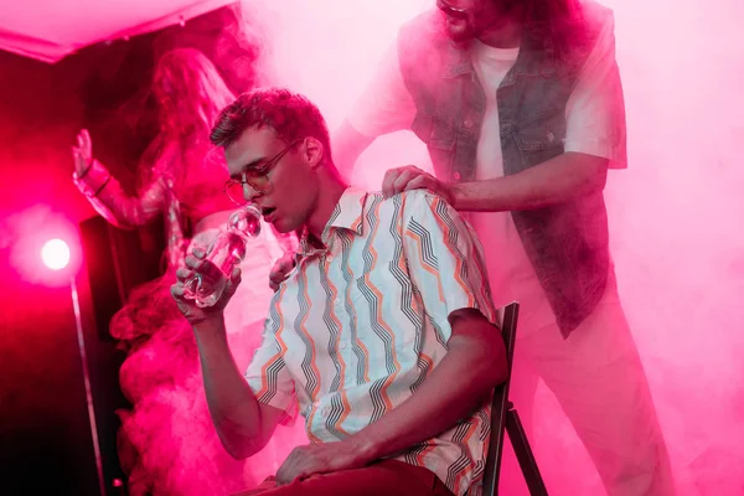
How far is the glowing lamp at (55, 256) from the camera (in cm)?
325.2
